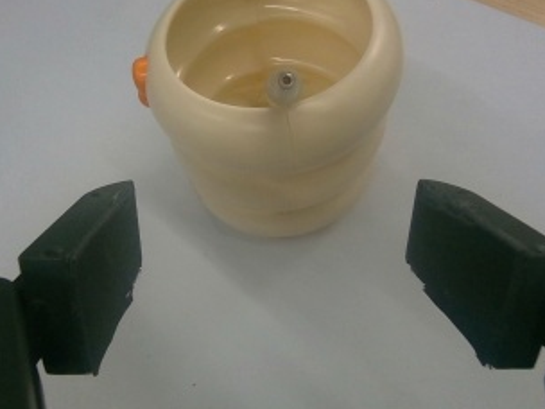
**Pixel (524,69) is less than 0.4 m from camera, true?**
Yes

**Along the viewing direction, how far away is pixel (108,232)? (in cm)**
~8.0 cm

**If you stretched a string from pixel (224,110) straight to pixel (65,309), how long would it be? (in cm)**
~8.4 cm

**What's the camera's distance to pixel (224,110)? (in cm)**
~13.2 cm

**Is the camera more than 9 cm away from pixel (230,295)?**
Yes

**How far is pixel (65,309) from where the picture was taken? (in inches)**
~2.7 in

